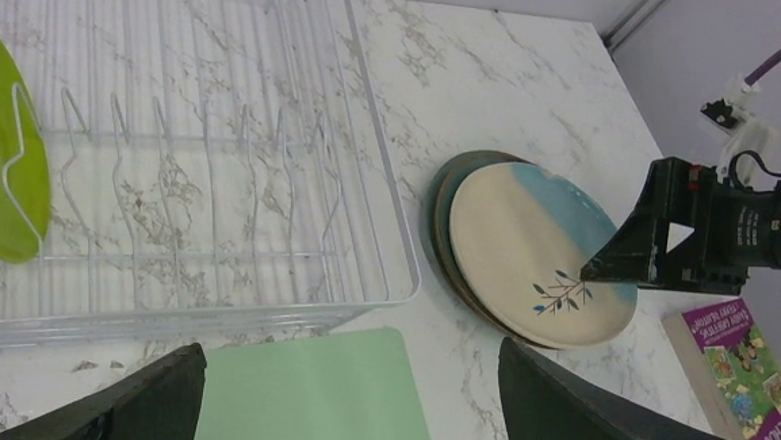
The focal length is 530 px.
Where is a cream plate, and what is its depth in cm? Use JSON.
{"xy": [527, 228], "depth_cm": 52.9}
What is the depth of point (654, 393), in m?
0.56
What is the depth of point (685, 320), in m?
0.59
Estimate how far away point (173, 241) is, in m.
0.43
